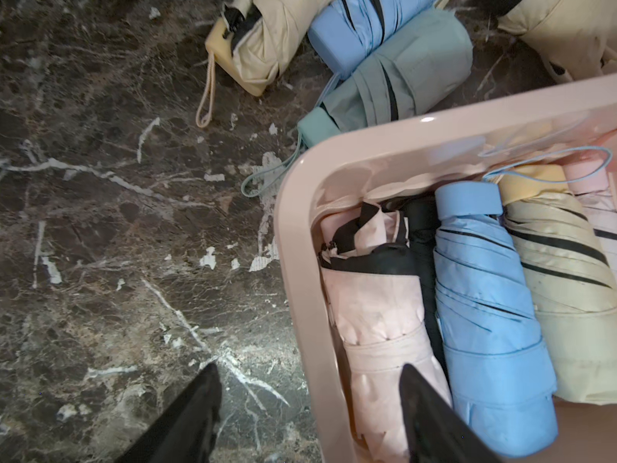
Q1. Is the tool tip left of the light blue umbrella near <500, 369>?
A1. Yes.

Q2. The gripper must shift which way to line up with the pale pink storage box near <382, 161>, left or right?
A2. Right.

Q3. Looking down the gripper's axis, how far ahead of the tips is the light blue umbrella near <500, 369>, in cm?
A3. 4.4 cm.

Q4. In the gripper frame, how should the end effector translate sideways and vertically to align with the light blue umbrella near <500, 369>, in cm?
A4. 11.9 cm right / 5.6 cm down.

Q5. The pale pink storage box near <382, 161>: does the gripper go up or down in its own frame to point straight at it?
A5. Up.

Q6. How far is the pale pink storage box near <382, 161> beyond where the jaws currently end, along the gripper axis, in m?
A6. 0.043 m.

